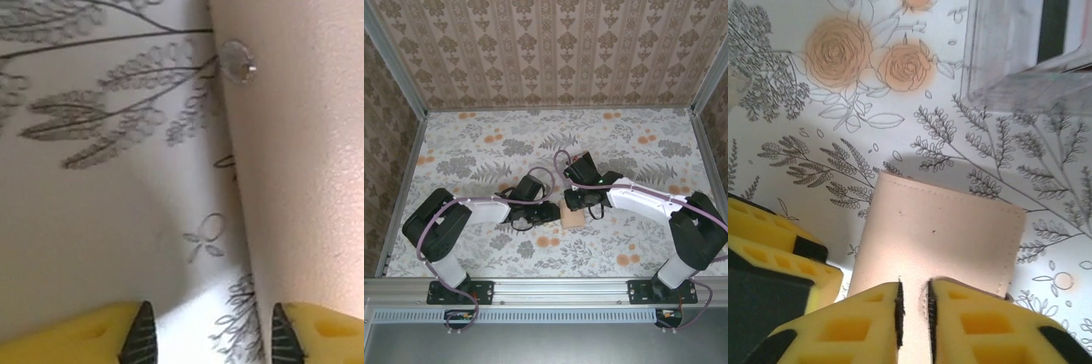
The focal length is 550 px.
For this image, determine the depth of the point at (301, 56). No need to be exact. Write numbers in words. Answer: Eight centimetres.
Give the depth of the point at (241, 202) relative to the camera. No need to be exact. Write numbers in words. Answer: Ten centimetres.
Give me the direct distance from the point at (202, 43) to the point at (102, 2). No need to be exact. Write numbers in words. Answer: Two centimetres.
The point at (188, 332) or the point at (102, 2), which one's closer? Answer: The point at (102, 2).
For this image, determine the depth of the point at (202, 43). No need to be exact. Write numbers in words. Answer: Nine centimetres.
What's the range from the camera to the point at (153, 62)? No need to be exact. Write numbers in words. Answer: Eight centimetres.
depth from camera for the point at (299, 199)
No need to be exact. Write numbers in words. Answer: Nine centimetres.
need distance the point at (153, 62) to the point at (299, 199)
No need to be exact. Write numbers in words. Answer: Three centimetres.
